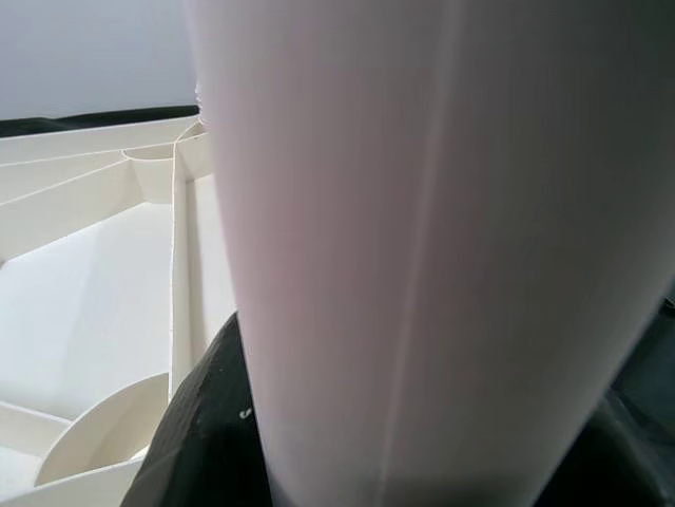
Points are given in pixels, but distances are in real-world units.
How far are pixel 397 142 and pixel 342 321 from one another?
2.3cm

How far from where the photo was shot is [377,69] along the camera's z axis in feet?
0.132

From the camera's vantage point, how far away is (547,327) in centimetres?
5.2

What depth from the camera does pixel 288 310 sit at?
55mm

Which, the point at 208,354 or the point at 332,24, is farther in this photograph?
the point at 208,354

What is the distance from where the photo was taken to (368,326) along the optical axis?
2.06 inches

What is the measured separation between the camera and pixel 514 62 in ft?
0.128

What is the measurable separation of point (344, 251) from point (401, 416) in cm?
2.6

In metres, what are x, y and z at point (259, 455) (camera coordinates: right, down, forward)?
(-0.011, 0.031, 0.063)

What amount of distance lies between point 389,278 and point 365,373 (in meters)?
0.015

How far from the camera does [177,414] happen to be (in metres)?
0.061

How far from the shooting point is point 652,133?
0.043m

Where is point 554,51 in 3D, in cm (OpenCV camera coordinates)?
(2.0, -1.8, 3.9)

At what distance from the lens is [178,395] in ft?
0.212

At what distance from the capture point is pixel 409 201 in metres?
0.045

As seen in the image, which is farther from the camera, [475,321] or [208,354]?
[208,354]

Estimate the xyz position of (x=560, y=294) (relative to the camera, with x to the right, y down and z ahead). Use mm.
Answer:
(26, 5, 50)

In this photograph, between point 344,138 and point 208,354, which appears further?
point 208,354

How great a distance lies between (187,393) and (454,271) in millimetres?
43
